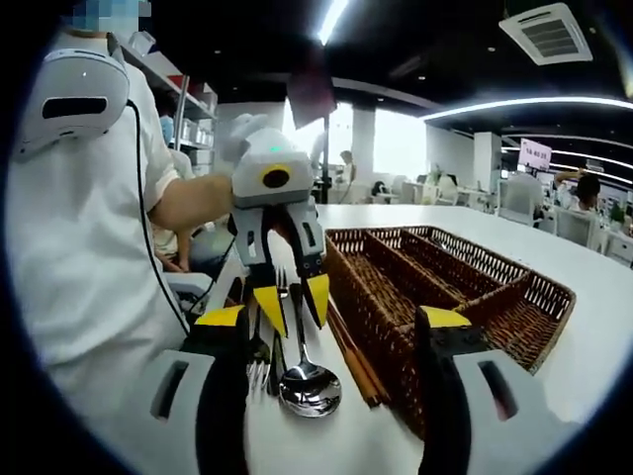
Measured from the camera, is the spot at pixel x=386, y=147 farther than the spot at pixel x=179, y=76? Yes
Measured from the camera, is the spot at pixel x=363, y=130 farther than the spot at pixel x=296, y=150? Yes
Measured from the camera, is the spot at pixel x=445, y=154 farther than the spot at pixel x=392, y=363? Yes
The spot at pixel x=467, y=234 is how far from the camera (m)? 0.54 m
